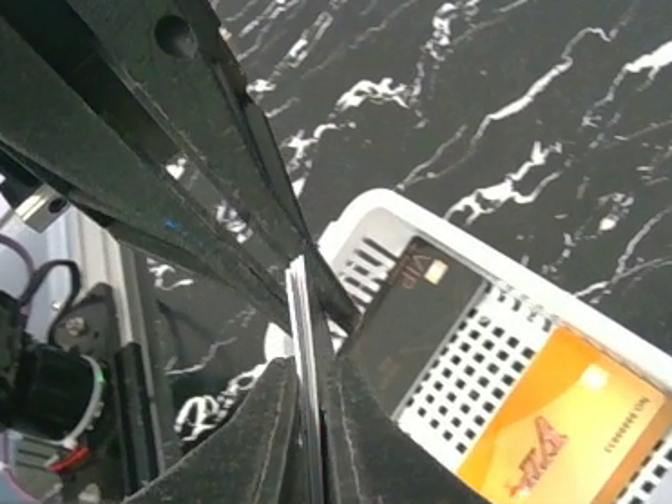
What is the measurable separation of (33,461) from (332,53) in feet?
1.214

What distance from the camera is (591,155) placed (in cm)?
37.1

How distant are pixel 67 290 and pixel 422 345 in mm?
366

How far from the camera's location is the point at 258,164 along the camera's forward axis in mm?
183

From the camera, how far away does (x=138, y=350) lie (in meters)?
0.553

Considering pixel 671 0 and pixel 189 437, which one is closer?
pixel 671 0

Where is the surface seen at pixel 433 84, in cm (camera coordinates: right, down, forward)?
(5.7, -9.7, 46.1)

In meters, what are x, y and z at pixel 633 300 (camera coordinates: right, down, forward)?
(0.124, 0.020, 0.329)

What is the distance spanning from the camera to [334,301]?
190 millimetres

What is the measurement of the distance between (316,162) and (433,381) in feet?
0.622

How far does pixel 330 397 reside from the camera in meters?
0.120

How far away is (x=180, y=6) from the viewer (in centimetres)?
16.8

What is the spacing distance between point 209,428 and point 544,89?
0.272 m

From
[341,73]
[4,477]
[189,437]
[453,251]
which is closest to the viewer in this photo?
[453,251]

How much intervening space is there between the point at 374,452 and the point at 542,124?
0.329m

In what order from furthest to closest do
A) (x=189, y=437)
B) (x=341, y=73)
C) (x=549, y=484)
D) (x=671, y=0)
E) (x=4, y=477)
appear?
(x=4, y=477) → (x=341, y=73) → (x=189, y=437) → (x=671, y=0) → (x=549, y=484)

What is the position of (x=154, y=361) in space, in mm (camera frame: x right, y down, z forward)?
(-125, 76, 538)

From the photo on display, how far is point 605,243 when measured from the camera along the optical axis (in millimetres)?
347

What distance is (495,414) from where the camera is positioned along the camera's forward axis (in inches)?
13.01

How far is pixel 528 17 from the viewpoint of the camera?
17.04 inches

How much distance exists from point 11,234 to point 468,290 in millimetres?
559

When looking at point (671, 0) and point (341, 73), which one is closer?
point (671, 0)

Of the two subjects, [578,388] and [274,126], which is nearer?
[578,388]
